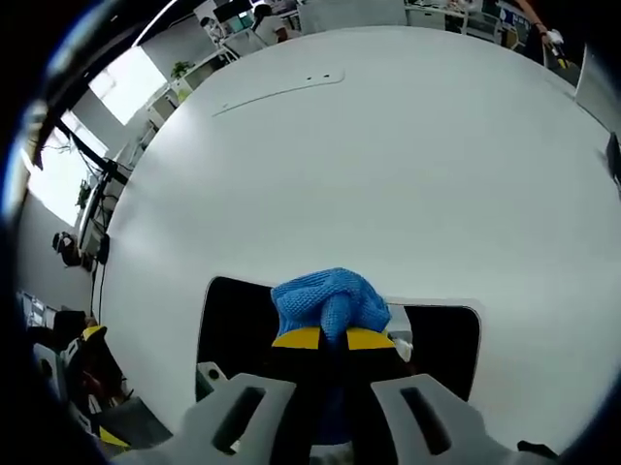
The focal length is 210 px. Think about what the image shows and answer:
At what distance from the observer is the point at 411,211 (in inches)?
6.07

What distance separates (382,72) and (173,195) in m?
0.42

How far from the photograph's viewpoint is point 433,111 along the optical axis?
0.633 feet

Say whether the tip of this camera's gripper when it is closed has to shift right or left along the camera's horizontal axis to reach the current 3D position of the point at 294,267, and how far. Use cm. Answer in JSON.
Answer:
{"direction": "left", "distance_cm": 3.3}

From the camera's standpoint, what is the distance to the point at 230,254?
7.35 inches

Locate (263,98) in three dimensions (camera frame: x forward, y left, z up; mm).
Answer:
(314, 111, 260)

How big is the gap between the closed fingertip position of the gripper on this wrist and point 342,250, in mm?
53

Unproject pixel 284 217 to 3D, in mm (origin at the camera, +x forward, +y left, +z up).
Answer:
(186, 34, 16)

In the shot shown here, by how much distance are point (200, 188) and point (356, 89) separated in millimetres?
272

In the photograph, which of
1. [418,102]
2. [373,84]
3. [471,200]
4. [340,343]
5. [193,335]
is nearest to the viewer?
[340,343]

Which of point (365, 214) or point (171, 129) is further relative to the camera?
point (171, 129)

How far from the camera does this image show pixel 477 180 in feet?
0.48

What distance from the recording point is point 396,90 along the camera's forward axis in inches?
8.91

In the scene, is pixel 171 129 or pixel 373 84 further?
pixel 171 129

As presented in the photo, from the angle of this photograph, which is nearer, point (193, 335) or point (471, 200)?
point (471, 200)

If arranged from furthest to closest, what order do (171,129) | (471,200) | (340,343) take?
(171,129) > (471,200) > (340,343)

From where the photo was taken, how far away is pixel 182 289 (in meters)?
0.19

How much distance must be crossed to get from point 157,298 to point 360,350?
0.27 m

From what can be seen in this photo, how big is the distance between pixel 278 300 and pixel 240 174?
0.588ft

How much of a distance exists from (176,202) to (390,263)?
12.16 inches

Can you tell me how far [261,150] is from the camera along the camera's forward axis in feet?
0.78

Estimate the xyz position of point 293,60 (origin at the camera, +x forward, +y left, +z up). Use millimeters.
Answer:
(388, 75, 461)

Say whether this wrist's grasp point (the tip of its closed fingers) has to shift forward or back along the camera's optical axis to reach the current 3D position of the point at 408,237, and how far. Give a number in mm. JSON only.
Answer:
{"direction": "forward", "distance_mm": 19}

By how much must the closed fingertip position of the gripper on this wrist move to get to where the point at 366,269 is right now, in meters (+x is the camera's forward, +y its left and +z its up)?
(0.019, -0.022, 0.029)

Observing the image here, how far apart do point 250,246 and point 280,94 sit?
29.0 centimetres

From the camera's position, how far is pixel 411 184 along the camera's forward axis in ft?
0.54

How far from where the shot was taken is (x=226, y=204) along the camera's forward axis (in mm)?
216
